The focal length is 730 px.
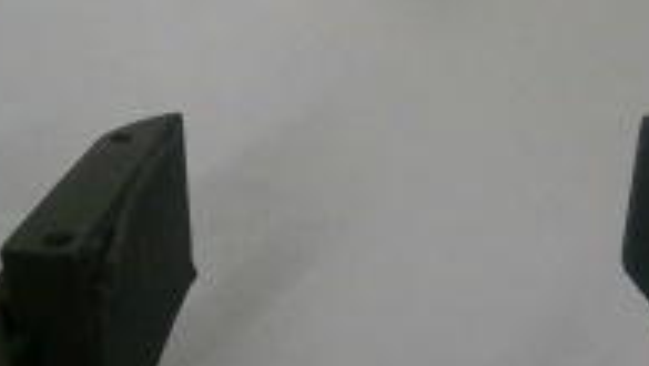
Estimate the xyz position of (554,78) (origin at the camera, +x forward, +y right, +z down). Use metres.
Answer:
(0.217, 0.070, -0.032)

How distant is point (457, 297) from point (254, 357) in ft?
0.17

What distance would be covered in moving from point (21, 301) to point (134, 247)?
0.01 m

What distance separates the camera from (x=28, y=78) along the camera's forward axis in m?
0.16

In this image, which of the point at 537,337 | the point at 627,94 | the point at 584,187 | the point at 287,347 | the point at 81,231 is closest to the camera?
the point at 81,231

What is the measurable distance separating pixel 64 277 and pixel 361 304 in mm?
99

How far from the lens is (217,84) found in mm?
175

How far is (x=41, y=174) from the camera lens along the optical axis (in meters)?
0.15

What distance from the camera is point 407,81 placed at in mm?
195

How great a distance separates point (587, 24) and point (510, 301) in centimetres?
10.8

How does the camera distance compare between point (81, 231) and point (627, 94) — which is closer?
point (81, 231)

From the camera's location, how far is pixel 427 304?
0.17m

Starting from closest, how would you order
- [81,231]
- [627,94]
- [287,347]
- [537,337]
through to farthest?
1. [81,231]
2. [287,347]
3. [537,337]
4. [627,94]

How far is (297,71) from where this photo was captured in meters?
0.18

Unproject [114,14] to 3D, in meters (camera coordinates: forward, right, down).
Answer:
(0.173, -0.050, -0.041)

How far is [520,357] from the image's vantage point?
16.9 cm

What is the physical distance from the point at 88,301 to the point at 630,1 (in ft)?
0.77

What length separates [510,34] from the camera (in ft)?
0.72

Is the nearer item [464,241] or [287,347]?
[287,347]

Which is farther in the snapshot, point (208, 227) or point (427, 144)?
point (427, 144)

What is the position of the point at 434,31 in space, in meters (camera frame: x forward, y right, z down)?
(0.208, 0.032, -0.044)

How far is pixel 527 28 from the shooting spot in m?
0.22

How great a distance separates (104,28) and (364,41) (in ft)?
0.22
